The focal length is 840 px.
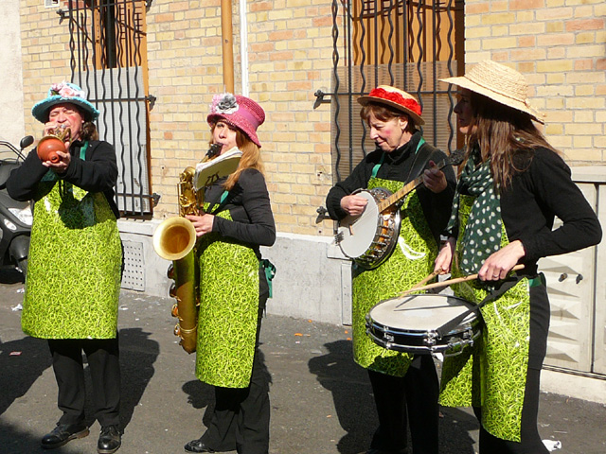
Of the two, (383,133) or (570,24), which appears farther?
(570,24)

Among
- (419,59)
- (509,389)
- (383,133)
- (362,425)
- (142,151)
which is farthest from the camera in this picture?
(142,151)

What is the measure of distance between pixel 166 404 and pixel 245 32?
3.75m

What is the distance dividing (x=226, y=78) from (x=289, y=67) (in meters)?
0.66

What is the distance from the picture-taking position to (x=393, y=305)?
3629mm

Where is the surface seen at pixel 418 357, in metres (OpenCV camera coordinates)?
(0.55, 0.63, 4.06)

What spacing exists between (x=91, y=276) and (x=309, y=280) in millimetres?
3111

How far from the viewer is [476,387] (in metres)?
3.45

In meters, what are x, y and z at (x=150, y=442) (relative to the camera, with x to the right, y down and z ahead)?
(-0.86, 1.21, 4.74)

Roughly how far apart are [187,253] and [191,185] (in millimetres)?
330

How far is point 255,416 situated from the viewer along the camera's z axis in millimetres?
4270

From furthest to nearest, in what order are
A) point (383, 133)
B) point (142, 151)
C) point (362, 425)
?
point (142, 151) → point (362, 425) → point (383, 133)

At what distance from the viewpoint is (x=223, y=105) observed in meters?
4.18

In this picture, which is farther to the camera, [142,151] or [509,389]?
[142,151]

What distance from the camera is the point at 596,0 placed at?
5406 mm

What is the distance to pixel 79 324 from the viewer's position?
4453 millimetres

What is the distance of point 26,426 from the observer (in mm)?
5008

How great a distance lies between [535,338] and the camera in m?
3.21

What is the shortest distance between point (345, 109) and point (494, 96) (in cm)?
401

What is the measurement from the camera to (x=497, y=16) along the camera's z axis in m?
5.84

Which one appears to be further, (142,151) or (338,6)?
(142,151)

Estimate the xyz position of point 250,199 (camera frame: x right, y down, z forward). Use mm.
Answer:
(-259, -138, 4156)

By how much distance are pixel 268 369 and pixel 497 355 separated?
10.0 ft
